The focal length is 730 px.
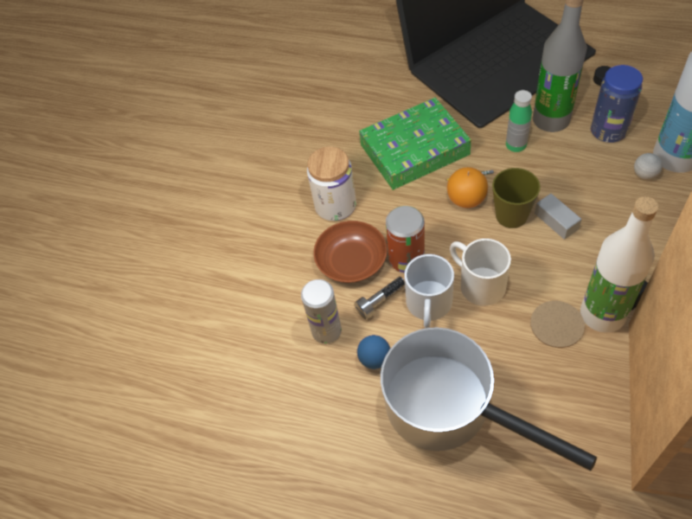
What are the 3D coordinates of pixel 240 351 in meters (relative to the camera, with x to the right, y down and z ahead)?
(-0.184, 0.160, 1.275)

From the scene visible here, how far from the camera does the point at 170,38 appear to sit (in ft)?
5.76

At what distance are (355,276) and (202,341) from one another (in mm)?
296

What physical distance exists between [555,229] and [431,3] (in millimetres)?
559

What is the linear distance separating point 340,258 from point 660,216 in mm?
592

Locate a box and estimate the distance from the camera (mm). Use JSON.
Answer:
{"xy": [414, 143], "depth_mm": 1439}

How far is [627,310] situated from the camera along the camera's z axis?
1174mm

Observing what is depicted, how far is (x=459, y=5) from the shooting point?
1.58 m

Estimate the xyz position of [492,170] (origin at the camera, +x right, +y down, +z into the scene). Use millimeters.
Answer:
(286, -173, 1431)

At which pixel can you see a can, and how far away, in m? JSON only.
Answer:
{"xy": [405, 236], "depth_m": 1.230}

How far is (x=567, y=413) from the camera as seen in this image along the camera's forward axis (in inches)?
45.61

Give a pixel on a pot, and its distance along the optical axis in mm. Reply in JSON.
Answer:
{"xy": [451, 394], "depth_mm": 1190}

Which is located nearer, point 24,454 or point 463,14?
point 24,454

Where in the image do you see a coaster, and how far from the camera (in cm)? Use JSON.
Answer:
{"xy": [557, 323], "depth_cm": 124.1}

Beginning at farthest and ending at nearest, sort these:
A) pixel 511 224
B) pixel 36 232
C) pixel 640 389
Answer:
pixel 36 232 > pixel 511 224 > pixel 640 389

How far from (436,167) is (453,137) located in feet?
0.22

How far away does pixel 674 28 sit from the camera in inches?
63.34

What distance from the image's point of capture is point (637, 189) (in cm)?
138.3

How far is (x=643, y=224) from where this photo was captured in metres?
1.01

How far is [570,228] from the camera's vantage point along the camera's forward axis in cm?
131.6
